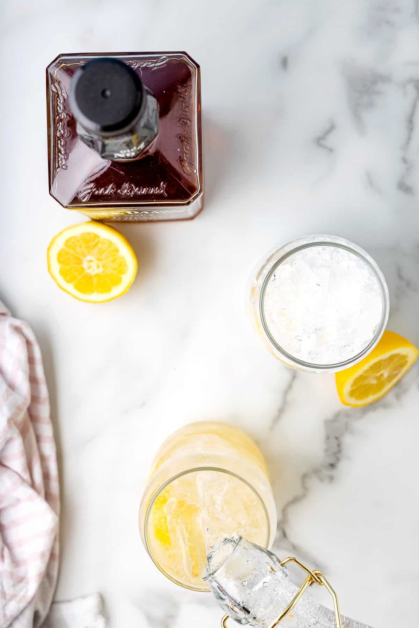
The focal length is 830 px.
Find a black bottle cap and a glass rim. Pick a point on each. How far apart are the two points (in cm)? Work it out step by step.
Black bottle cap: pixel (105, 95), depth ≈ 35.1 cm
Glass rim: pixel (169, 482), depth ≈ 44.5 cm
Gap across the image ≈ 18.4 cm
Depth gap = 44.5 − 35.1 = 9.4 cm
Distance = √(gap across the image² + depth gap²) = √(18.4² + 9.4²) = 20.7 cm
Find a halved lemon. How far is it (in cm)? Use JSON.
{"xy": [92, 262], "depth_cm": 50.5}
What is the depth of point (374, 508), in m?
0.537
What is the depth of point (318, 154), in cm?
52.4
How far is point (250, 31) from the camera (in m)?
0.520
